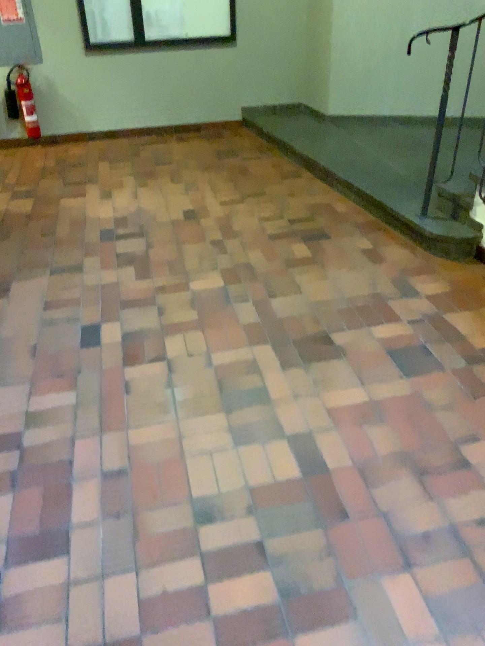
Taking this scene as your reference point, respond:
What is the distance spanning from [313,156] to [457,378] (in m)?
2.79

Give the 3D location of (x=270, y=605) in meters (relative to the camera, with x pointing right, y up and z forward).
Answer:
(0.08, -0.83, 1.53)

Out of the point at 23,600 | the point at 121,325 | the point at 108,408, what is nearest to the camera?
the point at 23,600

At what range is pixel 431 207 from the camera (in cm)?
340

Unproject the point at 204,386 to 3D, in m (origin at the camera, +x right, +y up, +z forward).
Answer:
(-0.16, -0.31, 2.34)

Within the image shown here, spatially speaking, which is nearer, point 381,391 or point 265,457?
point 265,457

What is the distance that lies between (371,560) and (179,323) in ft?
4.89

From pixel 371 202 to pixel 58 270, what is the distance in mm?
2199

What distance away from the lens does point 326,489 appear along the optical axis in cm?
186

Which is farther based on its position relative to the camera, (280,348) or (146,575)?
(280,348)

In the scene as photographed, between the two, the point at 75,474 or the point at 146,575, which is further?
the point at 75,474

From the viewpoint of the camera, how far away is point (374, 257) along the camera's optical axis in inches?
128

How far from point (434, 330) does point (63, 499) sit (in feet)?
5.97

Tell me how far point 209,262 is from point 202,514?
1.78 meters

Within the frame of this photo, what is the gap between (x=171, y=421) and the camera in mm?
2164

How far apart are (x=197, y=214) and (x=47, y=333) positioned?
1.58 meters

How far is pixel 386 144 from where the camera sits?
455 centimetres

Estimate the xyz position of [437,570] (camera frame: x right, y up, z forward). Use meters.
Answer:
(0.58, -0.76, 1.60)

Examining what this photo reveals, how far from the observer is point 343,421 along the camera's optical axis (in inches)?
83.9

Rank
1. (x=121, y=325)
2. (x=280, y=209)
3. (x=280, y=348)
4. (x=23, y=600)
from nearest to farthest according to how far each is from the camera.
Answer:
(x=23, y=600)
(x=280, y=348)
(x=121, y=325)
(x=280, y=209)

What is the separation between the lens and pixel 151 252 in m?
3.40

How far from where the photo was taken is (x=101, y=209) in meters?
4.00

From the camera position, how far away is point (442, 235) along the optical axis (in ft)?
10.9
